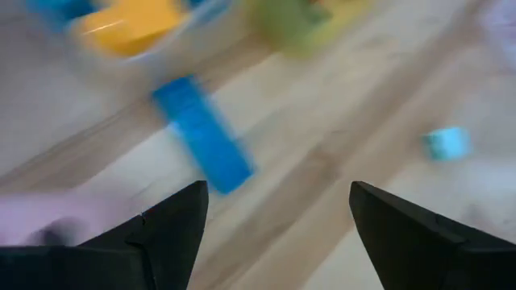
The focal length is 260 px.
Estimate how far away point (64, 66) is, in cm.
19.5
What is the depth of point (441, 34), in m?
0.328
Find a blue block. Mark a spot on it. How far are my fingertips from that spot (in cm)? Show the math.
Where the fingertips would meet: pixel (284, 193), depth ≈ 11.0 cm
Blue block: pixel (447, 141), depth ≈ 27.8 cm
Forward = object depth − fingertip depth = 27.8 − 11.0 = 16.8 cm
Right of the fingertips ≈ 19.1 cm
Down from the fingertips ≈ -2.6 cm
Distance = √(forward² + right² + down²) = √(16.8² + 19.1² + (-2.6)²) = 25.6 cm
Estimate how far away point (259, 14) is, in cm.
24.0
